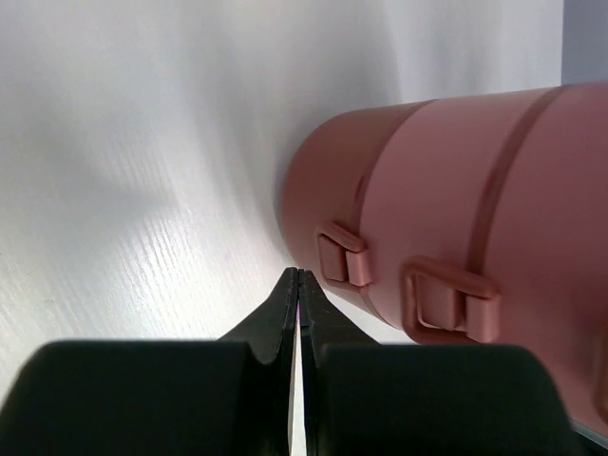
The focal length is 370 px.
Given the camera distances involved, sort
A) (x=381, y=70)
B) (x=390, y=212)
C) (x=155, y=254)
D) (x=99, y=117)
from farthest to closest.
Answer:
(x=381, y=70), (x=155, y=254), (x=99, y=117), (x=390, y=212)

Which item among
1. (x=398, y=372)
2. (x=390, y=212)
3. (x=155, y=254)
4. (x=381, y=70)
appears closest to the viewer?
(x=398, y=372)

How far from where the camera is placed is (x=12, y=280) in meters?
0.189

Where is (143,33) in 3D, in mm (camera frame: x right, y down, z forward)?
(-88, -108, 200)

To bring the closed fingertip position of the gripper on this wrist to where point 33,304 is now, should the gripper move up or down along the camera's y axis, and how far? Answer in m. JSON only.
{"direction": "down", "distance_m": 0.020}

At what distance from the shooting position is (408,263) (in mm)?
149

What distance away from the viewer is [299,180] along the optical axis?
246 millimetres

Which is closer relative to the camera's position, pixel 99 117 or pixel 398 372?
pixel 398 372

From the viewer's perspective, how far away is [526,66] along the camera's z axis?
422mm

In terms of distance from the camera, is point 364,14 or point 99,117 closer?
point 99,117

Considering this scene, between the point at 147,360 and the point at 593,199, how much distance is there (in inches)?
4.88

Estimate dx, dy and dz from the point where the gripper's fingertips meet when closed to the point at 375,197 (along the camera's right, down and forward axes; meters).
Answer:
(0.035, -0.035, 0.025)

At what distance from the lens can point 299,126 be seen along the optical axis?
0.267 metres

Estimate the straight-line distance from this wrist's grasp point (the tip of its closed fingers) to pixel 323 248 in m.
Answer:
0.056

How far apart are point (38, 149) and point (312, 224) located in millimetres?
149

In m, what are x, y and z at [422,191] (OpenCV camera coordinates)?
(0.048, -0.017, 0.153)

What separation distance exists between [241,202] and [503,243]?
17.3 cm

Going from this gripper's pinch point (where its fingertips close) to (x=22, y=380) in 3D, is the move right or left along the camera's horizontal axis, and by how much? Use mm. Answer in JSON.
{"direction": "left", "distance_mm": 23}

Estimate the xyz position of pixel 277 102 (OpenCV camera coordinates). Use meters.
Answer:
(-0.019, -0.089, 0.254)

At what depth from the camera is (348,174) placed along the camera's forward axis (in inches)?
7.75

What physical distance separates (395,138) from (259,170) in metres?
0.108

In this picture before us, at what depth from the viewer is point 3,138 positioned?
0.577 feet

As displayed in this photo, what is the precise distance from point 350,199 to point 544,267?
3.83 inches

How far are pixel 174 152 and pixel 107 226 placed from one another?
2.25 inches

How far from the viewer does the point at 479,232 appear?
0.423 feet

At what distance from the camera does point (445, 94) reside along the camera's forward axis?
1.150ft

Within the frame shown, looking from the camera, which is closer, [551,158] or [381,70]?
[551,158]
